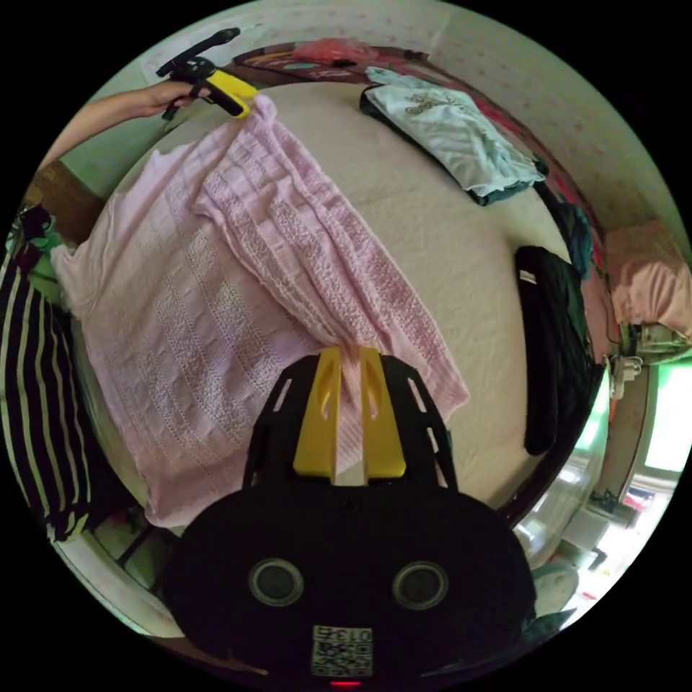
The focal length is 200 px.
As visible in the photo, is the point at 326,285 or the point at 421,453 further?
the point at 326,285

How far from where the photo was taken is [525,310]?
19.2cm

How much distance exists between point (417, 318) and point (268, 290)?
0.128 metres

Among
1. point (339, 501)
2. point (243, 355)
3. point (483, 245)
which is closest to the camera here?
point (339, 501)

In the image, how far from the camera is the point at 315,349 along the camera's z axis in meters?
0.158

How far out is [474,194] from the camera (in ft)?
0.601

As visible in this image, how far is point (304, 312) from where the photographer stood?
0.514 ft

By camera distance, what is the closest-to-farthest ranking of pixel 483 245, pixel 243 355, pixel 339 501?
1. pixel 339 501
2. pixel 243 355
3. pixel 483 245

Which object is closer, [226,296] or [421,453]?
[421,453]

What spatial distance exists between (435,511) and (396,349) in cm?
13.0

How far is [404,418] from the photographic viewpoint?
7.5 cm

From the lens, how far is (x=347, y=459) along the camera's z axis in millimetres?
157

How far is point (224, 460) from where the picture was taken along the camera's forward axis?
0.474ft

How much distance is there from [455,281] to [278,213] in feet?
0.609

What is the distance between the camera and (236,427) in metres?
0.146

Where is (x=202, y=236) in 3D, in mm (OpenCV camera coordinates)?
(-141, -113, 148)

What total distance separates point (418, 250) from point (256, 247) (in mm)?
151

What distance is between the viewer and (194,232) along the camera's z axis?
14.7 cm

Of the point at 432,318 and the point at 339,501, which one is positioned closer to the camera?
the point at 339,501

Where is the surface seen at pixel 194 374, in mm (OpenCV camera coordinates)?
(-131, 19, 144)

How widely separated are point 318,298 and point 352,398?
85 millimetres

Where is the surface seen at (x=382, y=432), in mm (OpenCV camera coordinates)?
(13, 29, 70)

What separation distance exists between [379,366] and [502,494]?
279mm
